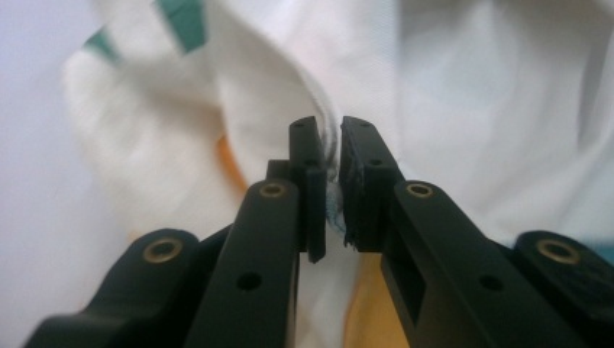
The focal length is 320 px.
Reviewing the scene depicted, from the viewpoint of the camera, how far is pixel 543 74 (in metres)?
0.208

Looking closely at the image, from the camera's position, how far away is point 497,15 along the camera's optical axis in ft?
0.699

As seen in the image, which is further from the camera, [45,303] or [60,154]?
[60,154]

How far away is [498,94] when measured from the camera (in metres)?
0.203

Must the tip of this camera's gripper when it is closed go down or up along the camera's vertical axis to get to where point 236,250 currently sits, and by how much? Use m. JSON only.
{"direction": "down", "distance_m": 0.019}

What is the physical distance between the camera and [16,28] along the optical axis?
0.199 metres

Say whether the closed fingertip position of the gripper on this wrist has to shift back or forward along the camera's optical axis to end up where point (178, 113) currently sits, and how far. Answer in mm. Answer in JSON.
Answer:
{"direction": "forward", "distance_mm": 32}

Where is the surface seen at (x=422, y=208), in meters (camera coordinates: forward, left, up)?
(0.070, -0.026, -0.008)

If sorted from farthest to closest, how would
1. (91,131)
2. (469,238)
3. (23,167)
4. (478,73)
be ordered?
(478,73) → (23,167) → (91,131) → (469,238)

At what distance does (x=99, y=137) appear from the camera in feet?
0.368

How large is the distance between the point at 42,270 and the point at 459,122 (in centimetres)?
24.3

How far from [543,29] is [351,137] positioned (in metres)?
0.207

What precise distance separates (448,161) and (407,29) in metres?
0.087

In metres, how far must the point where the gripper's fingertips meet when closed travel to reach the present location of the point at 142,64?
0.085

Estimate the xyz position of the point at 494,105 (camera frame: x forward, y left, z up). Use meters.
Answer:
(0.201, -0.121, 0.045)

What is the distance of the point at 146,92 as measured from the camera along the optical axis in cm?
13.2

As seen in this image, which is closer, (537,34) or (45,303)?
(45,303)

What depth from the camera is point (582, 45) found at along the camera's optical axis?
20.5cm

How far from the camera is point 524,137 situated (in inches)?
7.62

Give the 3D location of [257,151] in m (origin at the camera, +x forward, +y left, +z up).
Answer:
(0.126, 0.020, 0.009)

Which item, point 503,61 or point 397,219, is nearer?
point 397,219

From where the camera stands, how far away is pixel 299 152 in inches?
3.59

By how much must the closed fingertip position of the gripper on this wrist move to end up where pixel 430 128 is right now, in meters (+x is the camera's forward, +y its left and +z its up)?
(0.085, -0.071, 0.024)

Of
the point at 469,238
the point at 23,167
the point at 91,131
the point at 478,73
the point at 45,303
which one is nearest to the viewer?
the point at 469,238

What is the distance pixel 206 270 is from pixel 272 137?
71 millimetres

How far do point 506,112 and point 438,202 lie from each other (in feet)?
0.547
